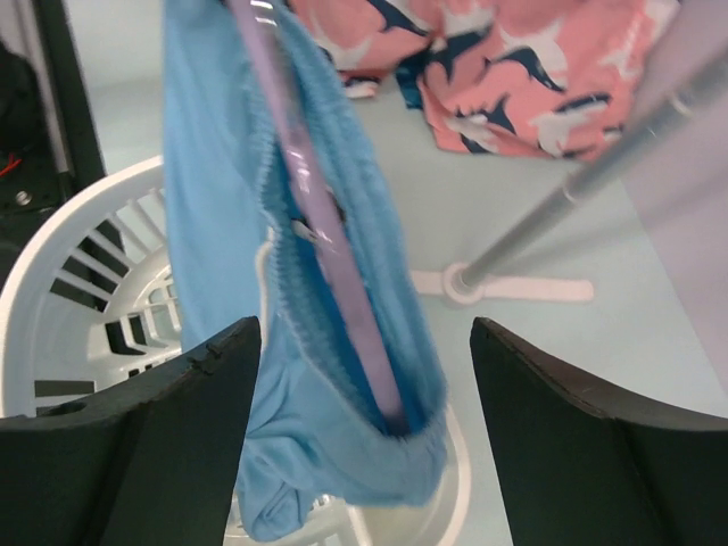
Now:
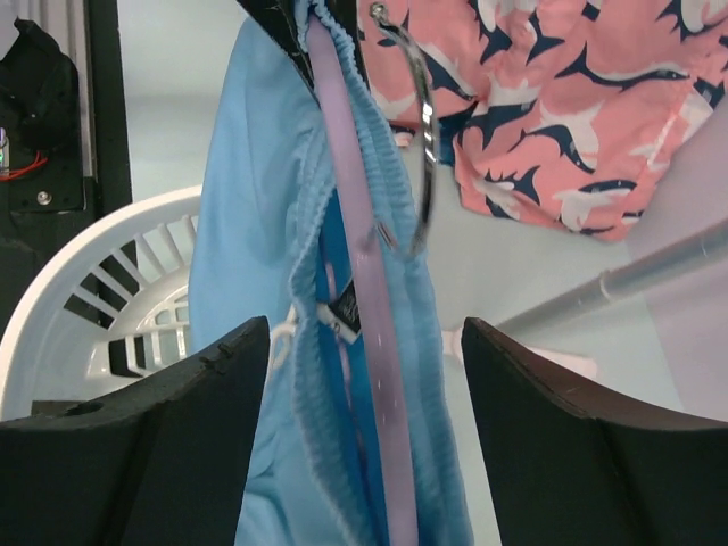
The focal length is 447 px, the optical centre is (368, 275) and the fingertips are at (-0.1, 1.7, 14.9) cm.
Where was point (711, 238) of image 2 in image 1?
[654, 114]
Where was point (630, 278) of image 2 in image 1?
[589, 174]
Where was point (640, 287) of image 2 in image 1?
[601, 184]
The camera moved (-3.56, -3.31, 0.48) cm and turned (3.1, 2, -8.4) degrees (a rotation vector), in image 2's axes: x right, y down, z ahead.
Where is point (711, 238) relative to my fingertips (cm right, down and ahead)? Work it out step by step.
Match in image 1: (654, 114)
Lens distortion: small
Without the rotation = (654, 114) rotated by (-3.1, -2, 8.4) degrees = (646, 184)
Shift in x = 646 - 711 = -65 px
Pixels from centre = 646 - 368 = 278 px
Depth = (focal length × move right - pixels from centre × move ahead) / shift = (447 × (-3.56) - 278 × 0.48) / (-65) = (-1591.32 - 133.44) / (-65) = -1724.76 / (-65) = 26.5 cm
Right of the camera ≈ 20.6 cm
Down from the camera ≈ -2.3 cm
From the fingertips = (right, down, depth) - fingertips = (20.6, -2.3, 26.5) - (-0.1, 1.7, 14.9) = (20.7, -4.0, 11.6) cm
Would closing now pinch that exact spot? no
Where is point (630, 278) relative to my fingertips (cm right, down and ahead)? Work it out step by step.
Match in image 1: (589, 174)
Lens distortion: small
Without the rotation = (589, 174) rotated by (-3.1, -2, 8.4) degrees = (578, 232)
Shift in x = 578 - 630 = -52 px
Pixels from centre = 578 - 368 = 210 px
Depth = (focal length × move right - pixels from centre × move ahead) / shift = (447 × (-3.56) - 210 × 0.48) / (-52) = (-1591.32 - 100.8) / (-52) = -1692.12 / (-52) = 32.5 cm
Right of the camera ≈ 19.3 cm
Down from the camera ≈ 0.2 cm
From the fingertips = (right, down, depth) - fingertips = (19.3, 0.2, 32.5) - (-0.1, 1.7, 14.9) = (19.4, -1.5, 17.6) cm
Would closing now pinch that exact spot? no
